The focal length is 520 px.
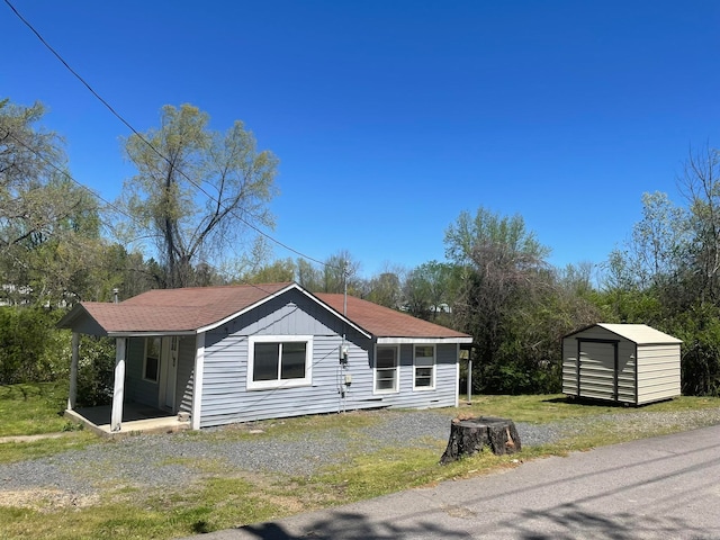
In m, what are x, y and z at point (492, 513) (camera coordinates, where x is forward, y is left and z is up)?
(4.92, -1.24, -2.29)

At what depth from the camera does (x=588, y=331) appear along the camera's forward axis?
15406 mm

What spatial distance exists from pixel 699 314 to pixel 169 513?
19.2m

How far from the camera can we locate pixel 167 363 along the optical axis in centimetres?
1323

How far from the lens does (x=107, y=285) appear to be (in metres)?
22.2

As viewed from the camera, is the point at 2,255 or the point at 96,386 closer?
the point at 96,386

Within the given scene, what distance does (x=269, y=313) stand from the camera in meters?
13.0

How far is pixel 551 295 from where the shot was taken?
71.6 feet

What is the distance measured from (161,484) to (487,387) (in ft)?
58.9

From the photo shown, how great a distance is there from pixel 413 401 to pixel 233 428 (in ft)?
19.9

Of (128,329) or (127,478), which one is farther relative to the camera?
(128,329)

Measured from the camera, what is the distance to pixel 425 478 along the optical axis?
6.16m

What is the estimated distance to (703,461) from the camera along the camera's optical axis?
7.00m

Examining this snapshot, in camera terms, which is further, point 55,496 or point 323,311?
point 323,311

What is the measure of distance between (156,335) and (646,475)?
918 centimetres

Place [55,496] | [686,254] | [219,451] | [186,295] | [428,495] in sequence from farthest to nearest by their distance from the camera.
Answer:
1. [686,254]
2. [186,295]
3. [219,451]
4. [55,496]
5. [428,495]

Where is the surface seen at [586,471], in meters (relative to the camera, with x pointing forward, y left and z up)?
(6.41, -2.77, -2.47)

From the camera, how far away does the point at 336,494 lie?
618 cm

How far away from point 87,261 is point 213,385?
8.24 metres

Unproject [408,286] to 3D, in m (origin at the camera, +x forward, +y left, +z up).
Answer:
(45.81, -4.28, -1.43)

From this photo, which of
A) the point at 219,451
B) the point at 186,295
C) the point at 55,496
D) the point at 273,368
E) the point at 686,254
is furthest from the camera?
the point at 686,254

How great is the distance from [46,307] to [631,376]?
20.9 m

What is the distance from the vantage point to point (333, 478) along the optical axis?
722 cm
